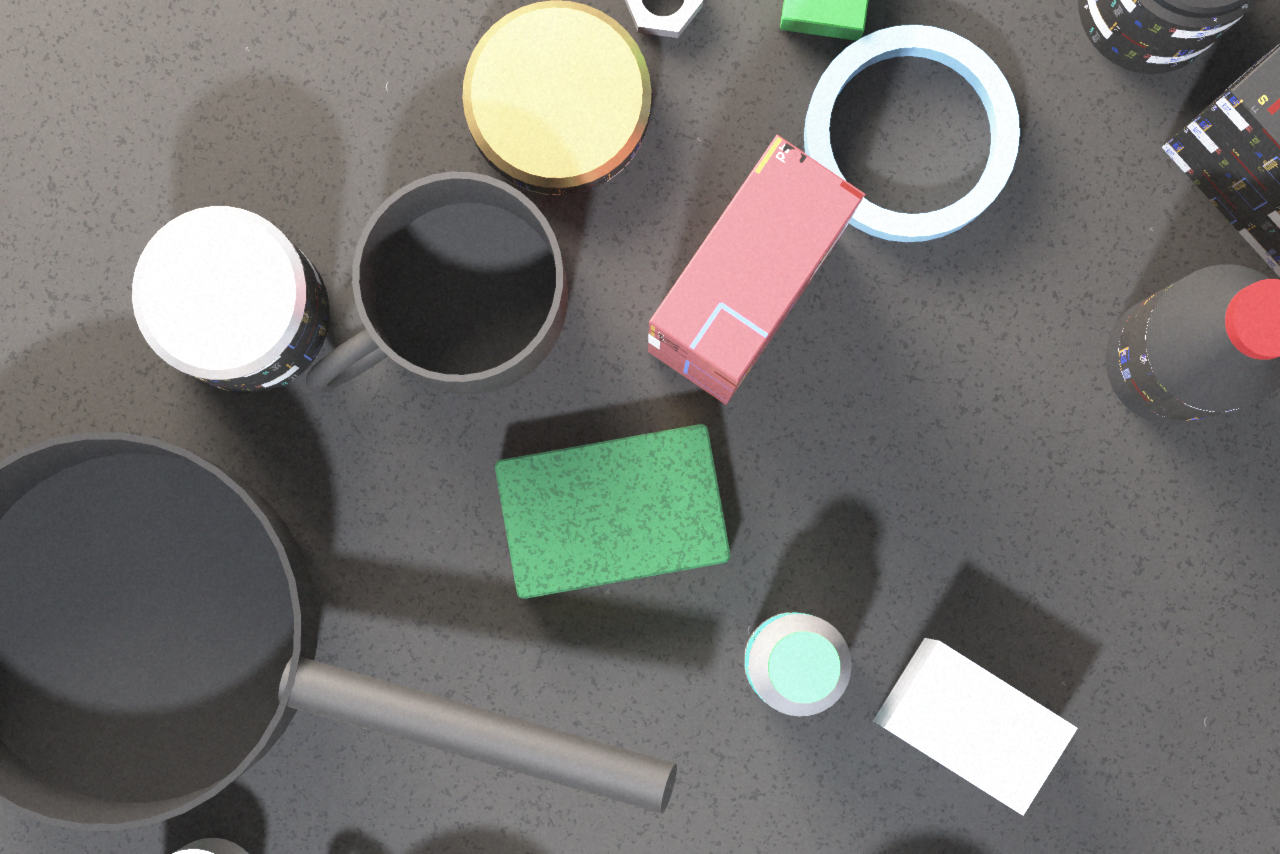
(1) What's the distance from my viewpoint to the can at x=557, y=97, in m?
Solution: 1.41 m.
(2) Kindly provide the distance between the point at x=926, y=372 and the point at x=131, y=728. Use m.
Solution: Roughly 0.40 m.
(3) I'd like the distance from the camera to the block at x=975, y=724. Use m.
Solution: I'd say 1.36 m.
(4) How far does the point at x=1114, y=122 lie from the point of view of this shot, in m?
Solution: Close to 1.45 m.
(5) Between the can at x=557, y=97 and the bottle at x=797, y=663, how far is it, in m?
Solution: They're about 0.28 m apart.
